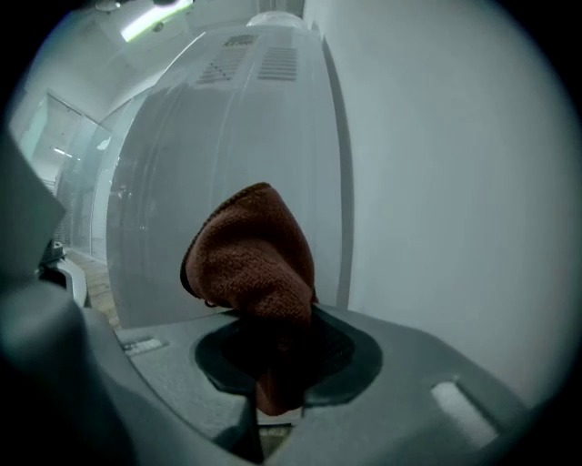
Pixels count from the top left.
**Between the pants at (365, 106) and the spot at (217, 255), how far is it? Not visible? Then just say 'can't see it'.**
can't see it

